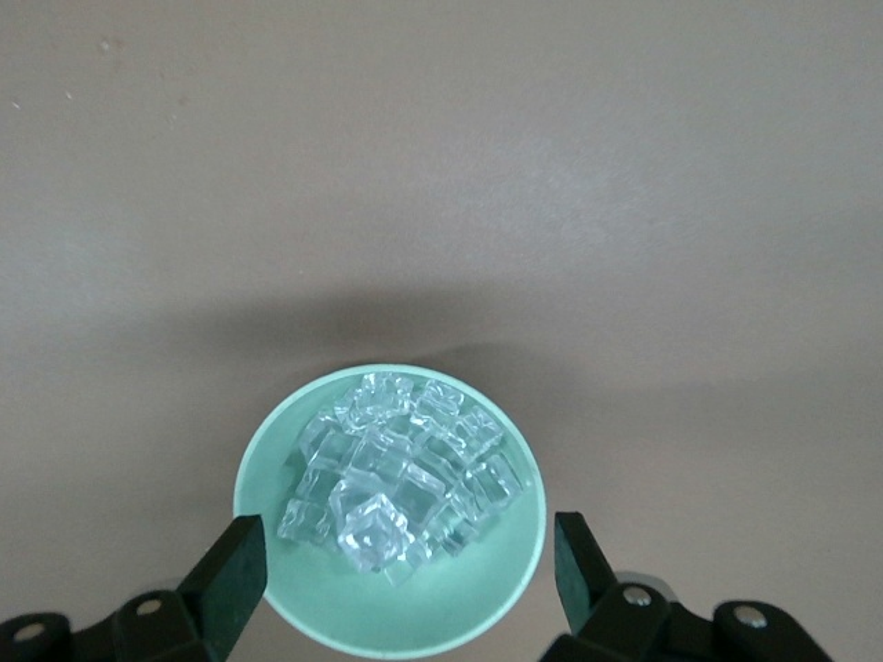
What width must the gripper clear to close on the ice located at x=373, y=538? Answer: 34 mm
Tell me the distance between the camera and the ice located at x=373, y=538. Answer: 254 mm
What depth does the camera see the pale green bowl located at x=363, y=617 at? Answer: 249 mm
